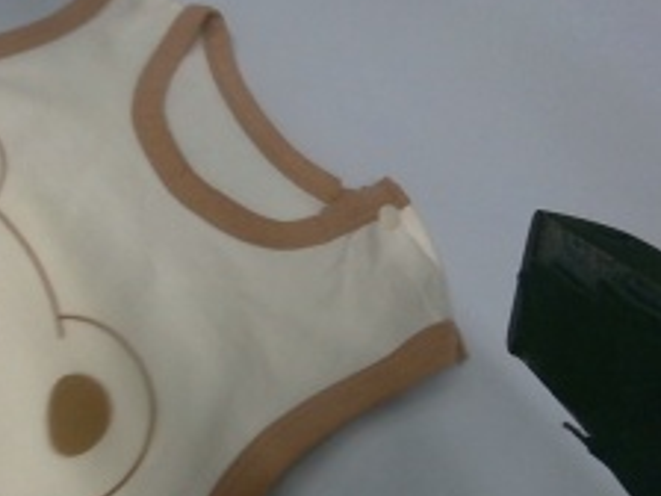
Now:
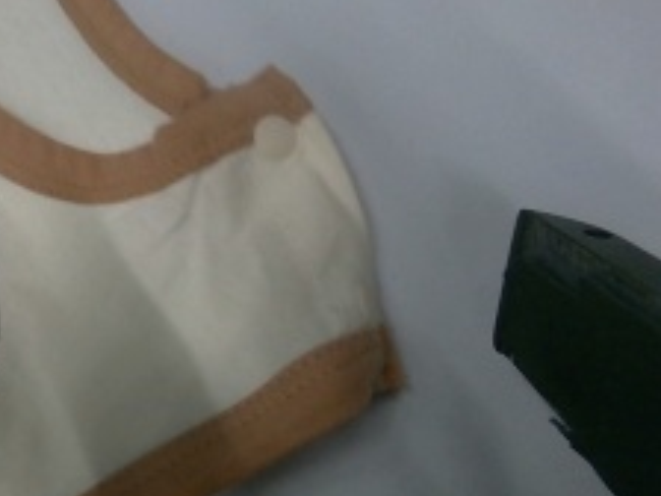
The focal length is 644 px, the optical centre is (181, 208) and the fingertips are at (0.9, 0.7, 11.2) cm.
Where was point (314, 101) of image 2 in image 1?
[409, 198]
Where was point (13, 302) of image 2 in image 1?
[238, 304]
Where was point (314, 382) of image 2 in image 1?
[420, 350]
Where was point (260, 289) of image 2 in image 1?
[389, 299]
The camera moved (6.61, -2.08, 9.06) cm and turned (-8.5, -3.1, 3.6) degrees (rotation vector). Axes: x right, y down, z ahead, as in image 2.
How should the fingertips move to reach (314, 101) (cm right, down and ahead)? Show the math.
In image 1: (409, 198)
Lens distortion: small
Without the rotation = (409, 198) rotated by (8.5, 3.1, -3.6) degrees = (449, 84)
Disparity in x = 449 − 314 = 135 px
Pixels from centre = 449 − 181 = 268 px
Depth = (focal length × move right − pixels from centre × move ahead) / disparity = (644 × 6.61 − 268 × 9.06) / 135 = (4256.84 − 2428.08) / 135 = 1828.76 / 135 = 13.5 cm
Right of the camera = (x − centre x) × depth / focal length = (314 − 181) × 13.5 / 644 = 2.8 cm
Down from the camera = (y − centre y) × depth / focal length = (101 − 208) × 13.5 / 644 = -2.2 cm
Offset = (right, down, depth) − fingertips = (2.8, -2.2, 13.5) − (0.9, 0.7, 11.2) = (1.9, -2.9, 2.3) cm
Would the fingertips close on that exact spot? no
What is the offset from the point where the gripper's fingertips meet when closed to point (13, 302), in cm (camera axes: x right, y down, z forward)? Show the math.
In image 1: (238, 304)
Lens distortion: small
Without the rotation = (238, 304) rotated by (8.5, 3.1, -3.6) degrees = (275, 203)
Disparity in x = 275 − 13 = 262 px
Pixels from centre = 275 − 181 = 94 px
Depth = (focal length × move right − pixels from centre × move ahead) / disparity = (644 × 6.61 − 94 × 9.06) / 262 = (4256.84 − 851.64) / 262 = 3405.2 / 262 = 13.0 cm
Right of the camera = (x − centre x) × depth / focal length = (13 − 181) × 13.0 / 644 = -3.4 cm
Down from the camera = (y − centre y) × depth / focal length = (302 − 208) × 13.0 / 644 = 1.9 cm
Offset = (right, down, depth) − fingertips = (-3.4, 1.9, 13.0) − (0.9, 0.7, 11.2) = (-4.3, 1.2, 1.8) cm
Would the fingertips close on that exact spot? maybe
